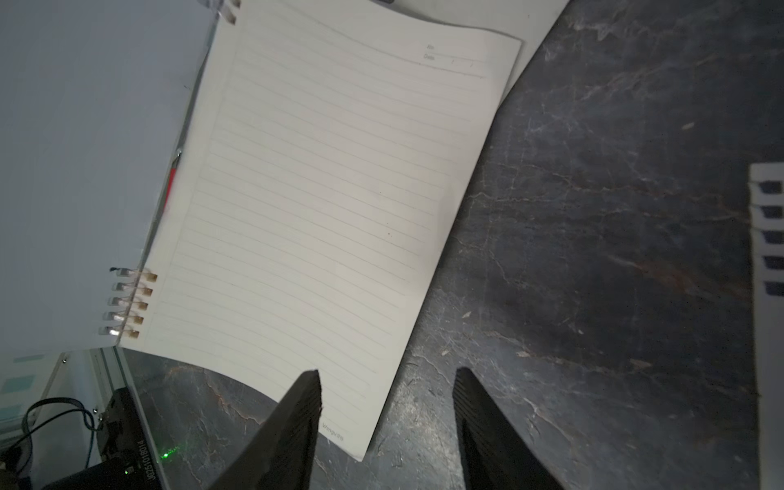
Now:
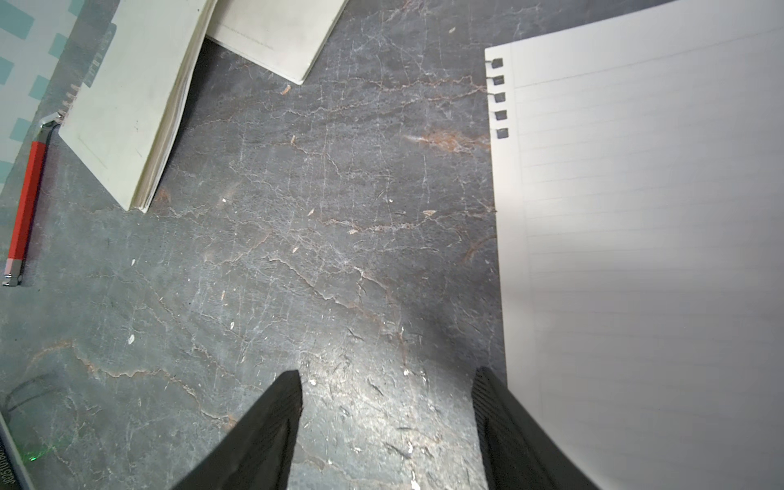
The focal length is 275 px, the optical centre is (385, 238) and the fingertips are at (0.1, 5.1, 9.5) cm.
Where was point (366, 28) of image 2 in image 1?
[550, 104]
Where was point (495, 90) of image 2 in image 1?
[766, 225]
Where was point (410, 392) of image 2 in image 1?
out of view
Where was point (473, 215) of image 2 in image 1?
[716, 388]
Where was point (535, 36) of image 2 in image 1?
out of view
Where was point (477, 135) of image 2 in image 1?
[727, 279]
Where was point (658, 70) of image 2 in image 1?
out of view
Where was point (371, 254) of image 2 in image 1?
[550, 390]
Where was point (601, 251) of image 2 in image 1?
out of view
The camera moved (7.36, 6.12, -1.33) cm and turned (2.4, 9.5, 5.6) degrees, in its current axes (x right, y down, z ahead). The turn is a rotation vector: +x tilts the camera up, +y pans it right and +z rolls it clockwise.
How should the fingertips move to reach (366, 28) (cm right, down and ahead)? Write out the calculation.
Same point in image 1: (550, 104)
Lens distortion: small
With the camera's turn undone = (550, 104) rotated by (-2.4, -9.5, -5.6) degrees = (479, 115)
Parallax in x = 479 - 366 = 113 px
Pixels from centre = 479 - 385 = 94 px
Depth = (focal length * move right - pixels from centre * move ahead) / parallax = (275 * 7.36 - 94 * (-1.33)) / 113 = (2024 - (-125.02)) / 113 = 2149.02 / 113 = 19.0 cm
Right of the camera: about -1.3 cm
Down from the camera: about -13.6 cm
From the fingertips = (right, down, depth) - fingertips = (-1.3, -13.6, 19.0) - (0.1, 5.1, 9.5) = (-1.4, -18.7, 9.5) cm
Is that point where the fingertips would close? no
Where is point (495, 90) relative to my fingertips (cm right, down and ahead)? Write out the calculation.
Same point in image 1: (766, 225)
Lens distortion: small
With the camera's turn undone = (766, 225) rotated by (-2.4, -9.5, -5.6) degrees = (654, 209)
Parallax in x = 654 - 495 = 159 px
Pixels from centre = 654 - 385 = 269 px
Depth = (focal length * move right - pixels from centre * move ahead) / parallax = (275 * 7.36 - 269 * (-1.33)) / 159 = (2024 - (-357.77)) / 159 = 2381.77 / 159 = 15.0 cm
Right of the camera: about 6.0 cm
Down from the camera: about -7.5 cm
From the fingertips = (right, down, depth) - fingertips = (6.0, -7.5, 15.0) - (0.1, 5.1, 9.5) = (5.9, -12.6, 5.5) cm
Is that point where the fingertips would close? no
